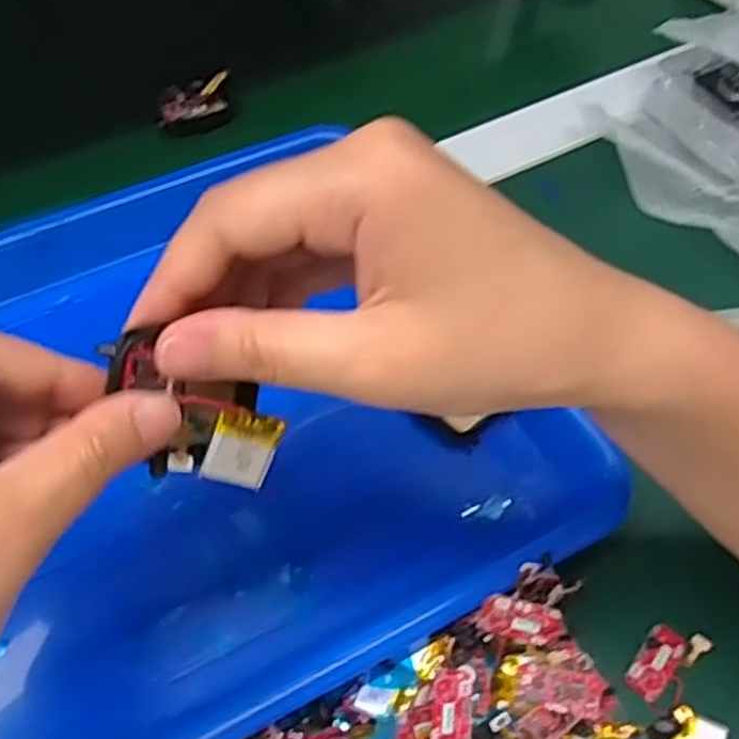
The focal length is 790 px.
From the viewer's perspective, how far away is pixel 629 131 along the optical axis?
44.0 centimetres

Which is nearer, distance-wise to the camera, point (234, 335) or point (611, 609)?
point (234, 335)

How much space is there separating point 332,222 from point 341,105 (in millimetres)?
1989

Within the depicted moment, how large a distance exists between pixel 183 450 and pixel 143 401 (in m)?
0.023

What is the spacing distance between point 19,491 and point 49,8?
1.939m

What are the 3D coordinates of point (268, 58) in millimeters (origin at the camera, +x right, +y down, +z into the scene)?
(-258, -771, 2009)

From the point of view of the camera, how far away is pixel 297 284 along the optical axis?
238 mm

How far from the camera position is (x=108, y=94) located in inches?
76.19

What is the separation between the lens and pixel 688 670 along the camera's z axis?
1.056ft

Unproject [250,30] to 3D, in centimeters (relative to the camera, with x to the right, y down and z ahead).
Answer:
(-29.7, -82.4, 197.1)

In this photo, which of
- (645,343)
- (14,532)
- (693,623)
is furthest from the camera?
(693,623)

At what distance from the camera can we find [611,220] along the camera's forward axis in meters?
0.458

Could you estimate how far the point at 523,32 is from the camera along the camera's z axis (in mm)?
1013

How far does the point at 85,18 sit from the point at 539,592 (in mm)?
1930

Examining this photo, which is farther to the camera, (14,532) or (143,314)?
(143,314)

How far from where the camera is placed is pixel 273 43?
1989mm

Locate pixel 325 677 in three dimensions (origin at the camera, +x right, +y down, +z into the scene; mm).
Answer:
(-17, 116, 292)

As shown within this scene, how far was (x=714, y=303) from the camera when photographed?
17.55 inches

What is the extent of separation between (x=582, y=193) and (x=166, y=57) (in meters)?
1.740

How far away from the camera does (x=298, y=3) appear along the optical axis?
1.935m

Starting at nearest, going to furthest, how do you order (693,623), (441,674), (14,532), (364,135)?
1. (14,532)
2. (364,135)
3. (441,674)
4. (693,623)

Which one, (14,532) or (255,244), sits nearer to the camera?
(14,532)

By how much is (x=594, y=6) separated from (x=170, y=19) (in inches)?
45.83
